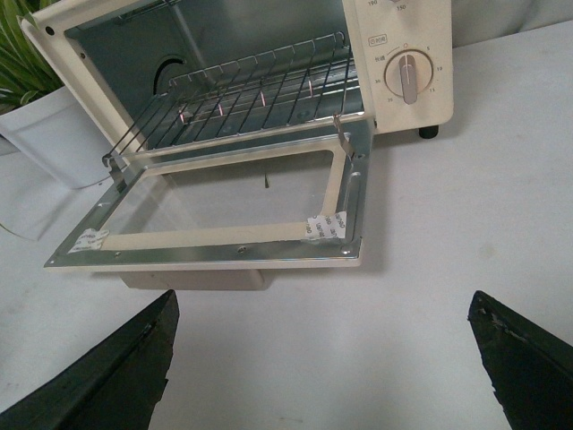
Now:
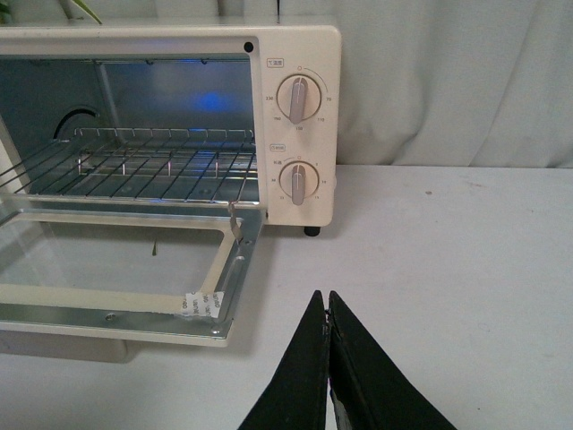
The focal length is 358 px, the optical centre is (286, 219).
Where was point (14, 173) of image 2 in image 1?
[131, 134]
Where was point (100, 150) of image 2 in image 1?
[195, 95]
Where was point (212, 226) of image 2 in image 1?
[319, 147]
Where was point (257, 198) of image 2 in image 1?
[361, 108]
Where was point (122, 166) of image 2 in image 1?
[217, 107]
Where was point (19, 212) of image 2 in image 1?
[144, 169]
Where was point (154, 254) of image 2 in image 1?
[267, 186]
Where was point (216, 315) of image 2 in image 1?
[343, 236]
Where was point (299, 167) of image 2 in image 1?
[407, 58]
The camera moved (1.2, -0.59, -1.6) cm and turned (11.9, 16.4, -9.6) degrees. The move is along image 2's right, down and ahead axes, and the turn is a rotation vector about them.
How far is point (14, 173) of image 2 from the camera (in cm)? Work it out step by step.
Match in image 1: (131, 134)
Lens distortion: small
Corrected for the turn = (131, 134) rotated by (-11.9, -16.4, 9.6) degrees = (11, 165)
Shift in y = 165 - 173 = -8 px, too small to triangulate
Estimated depth ≈ 36.2 cm
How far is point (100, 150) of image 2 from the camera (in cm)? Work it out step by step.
Match in image 1: (195, 95)
Lens distortion: small
Corrected for the turn = (195, 95) rotated by (-11.9, -16.4, 9.6) degrees = (101, 142)
Shift in y = 142 - 150 = -8 px, too small to triangulate
Estimated depth ≈ 48.1 cm
